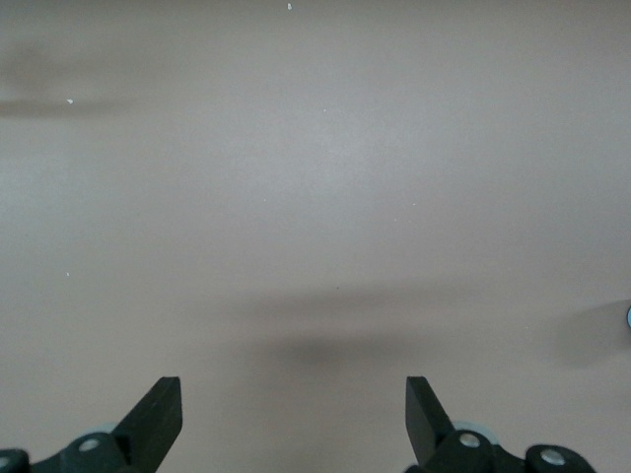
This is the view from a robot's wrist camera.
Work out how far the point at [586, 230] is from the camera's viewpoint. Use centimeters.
51.2 centimeters

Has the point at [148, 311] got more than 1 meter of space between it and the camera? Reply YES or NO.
NO

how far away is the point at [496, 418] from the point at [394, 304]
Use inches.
8.7 inches

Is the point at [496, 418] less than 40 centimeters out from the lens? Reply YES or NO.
NO

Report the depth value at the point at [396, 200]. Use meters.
0.520 meters

